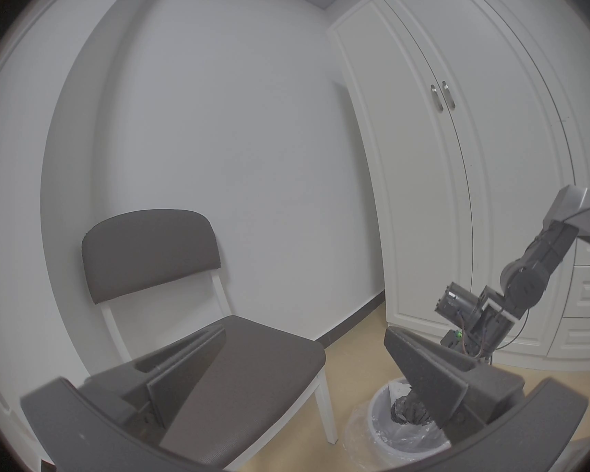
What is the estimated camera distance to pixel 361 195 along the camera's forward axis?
1.05 metres

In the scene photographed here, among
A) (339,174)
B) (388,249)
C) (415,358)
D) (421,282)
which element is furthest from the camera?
(339,174)

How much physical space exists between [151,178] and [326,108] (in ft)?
3.17

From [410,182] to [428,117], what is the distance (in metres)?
0.27

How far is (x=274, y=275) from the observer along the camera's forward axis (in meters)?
0.71

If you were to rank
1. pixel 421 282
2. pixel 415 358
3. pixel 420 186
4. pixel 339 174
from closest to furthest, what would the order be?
pixel 415 358
pixel 420 186
pixel 421 282
pixel 339 174

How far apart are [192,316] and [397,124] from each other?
1.05 metres

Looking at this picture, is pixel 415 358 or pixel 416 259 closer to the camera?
pixel 415 358

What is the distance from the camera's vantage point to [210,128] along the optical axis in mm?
574

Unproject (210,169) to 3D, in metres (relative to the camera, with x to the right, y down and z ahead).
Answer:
(-0.303, -0.237, 0.580)

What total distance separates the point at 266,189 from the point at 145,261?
0.49m

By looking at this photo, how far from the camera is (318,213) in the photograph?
2.786 ft

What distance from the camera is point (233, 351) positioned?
0.34 metres

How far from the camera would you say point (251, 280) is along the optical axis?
657mm

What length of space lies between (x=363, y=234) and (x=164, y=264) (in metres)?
1.01

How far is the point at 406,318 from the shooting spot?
71.8 centimetres

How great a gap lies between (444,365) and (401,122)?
2.672 ft

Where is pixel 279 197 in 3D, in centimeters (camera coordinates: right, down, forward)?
(-6.6, -16.3, 73.3)

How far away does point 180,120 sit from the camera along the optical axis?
20.09 inches

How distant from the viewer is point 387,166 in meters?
0.67

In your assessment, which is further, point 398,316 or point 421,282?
point 398,316

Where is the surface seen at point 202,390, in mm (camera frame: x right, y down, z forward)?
(-166, 268, 225)
